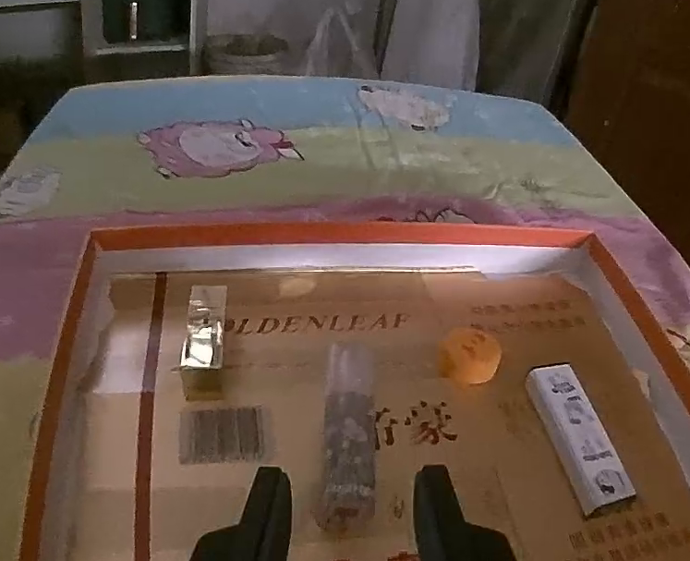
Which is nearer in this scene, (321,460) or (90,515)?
(90,515)

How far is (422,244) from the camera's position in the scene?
0.32 meters

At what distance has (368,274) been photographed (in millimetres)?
326

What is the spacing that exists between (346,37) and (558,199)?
98.2cm

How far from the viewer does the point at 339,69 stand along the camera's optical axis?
1.28m

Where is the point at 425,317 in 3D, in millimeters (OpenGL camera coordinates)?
(43, -20, -302)

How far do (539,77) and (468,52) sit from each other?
19.4 centimetres

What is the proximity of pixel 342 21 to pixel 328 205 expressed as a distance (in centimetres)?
103.8

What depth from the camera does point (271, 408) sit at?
24.5 cm

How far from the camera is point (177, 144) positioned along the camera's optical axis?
441mm

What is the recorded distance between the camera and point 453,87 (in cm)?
141.5

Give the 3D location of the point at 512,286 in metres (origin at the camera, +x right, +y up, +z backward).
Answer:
(0.100, -0.003, -0.331)

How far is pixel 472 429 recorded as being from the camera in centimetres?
24.6

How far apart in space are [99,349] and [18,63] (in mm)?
1849

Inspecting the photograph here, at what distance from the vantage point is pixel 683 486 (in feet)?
0.76

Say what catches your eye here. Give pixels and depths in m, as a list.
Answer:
- orange-rimmed tray [345,234]: 0.312 m
- small gold box [204,343]: 0.245 m
- cartoon sheep cloth [216,149]: 0.440 m
- long dark packet [347,435]: 0.213 m
- long white box [581,440]: 0.233 m

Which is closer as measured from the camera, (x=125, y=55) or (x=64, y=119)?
(x=64, y=119)

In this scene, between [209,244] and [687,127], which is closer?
[209,244]
